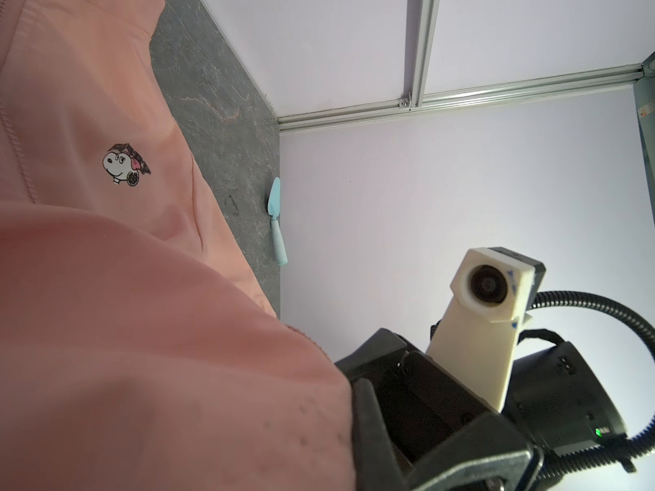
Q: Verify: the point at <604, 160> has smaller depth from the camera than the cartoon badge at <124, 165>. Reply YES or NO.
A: NO
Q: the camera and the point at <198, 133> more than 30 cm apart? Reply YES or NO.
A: YES
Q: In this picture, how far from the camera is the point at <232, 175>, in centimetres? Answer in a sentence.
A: From the lens, the point at <232, 175> is about 52.6 cm away.
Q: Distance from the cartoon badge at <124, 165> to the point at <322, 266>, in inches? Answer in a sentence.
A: In the real scene, the point at <322, 266> and the cartoon badge at <124, 165> are separated by 21.1 in, point to point.
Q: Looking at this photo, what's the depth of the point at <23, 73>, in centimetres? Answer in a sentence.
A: The camera sees the point at <23, 73> at a depth of 19.8 cm.
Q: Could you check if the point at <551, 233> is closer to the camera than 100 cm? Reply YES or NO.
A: YES
